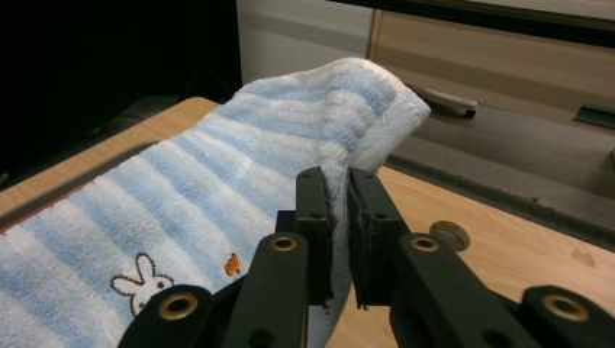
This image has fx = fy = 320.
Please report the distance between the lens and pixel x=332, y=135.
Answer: Roughly 12.4 cm
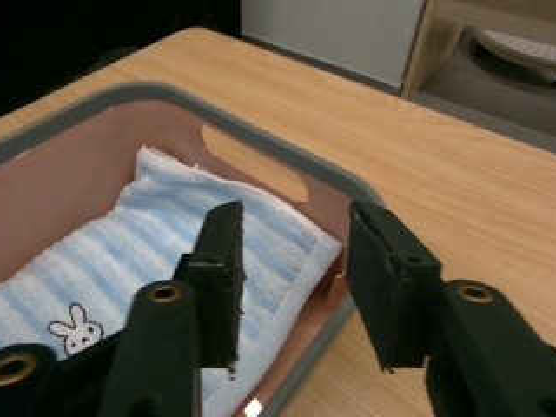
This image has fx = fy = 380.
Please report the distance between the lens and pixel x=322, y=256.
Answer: Roughly 20.1 cm
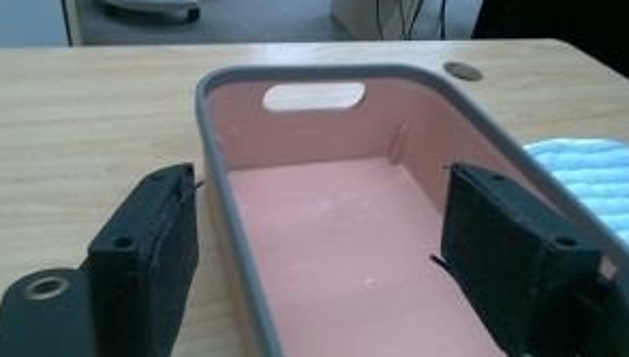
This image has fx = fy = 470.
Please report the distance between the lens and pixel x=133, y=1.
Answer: Roughly 175.8 cm
